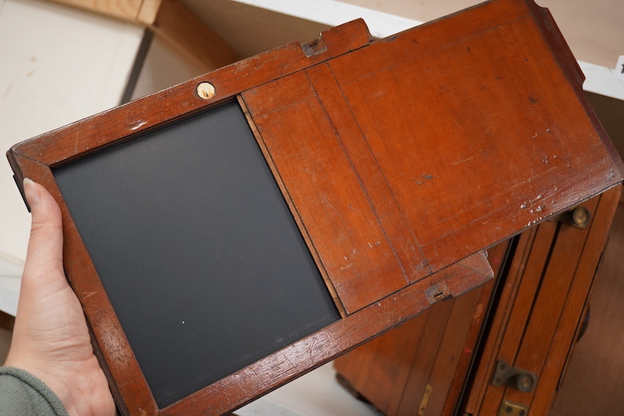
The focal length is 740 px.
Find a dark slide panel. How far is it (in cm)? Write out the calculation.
Pixel: (195, 249)
Opposite edges: (139, 137), (252, 362)
Apparent size = √((252 − 139)² + (362 − 137)²) = 252 px
Physical size ≈ 15.4 cm
Depth = focal length × physical size / apparent size = 740 × 15.4 / 252 = 45.2 cm
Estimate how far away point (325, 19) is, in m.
0.627
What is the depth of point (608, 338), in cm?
77.5
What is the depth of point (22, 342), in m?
0.456
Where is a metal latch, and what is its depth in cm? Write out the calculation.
Pixel: (514, 377)
Opposite edges: (494, 371), (536, 384)
Apparent size = √((536 − 494)² + (384 − 371)²) = 44 px
Physical size ≈ 3.5 cm
Depth = focal length × physical size / apparent size = 740 × 3.5 / 44 = 58.9 cm
